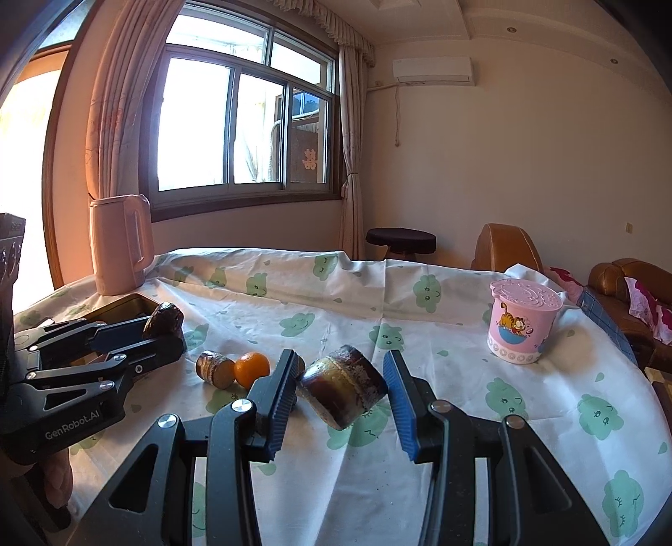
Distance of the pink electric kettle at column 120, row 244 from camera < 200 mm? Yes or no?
No.
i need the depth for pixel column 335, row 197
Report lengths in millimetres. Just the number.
2302
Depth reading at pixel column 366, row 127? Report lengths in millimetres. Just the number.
2303
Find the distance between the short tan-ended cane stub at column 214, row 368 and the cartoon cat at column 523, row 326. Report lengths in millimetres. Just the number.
331
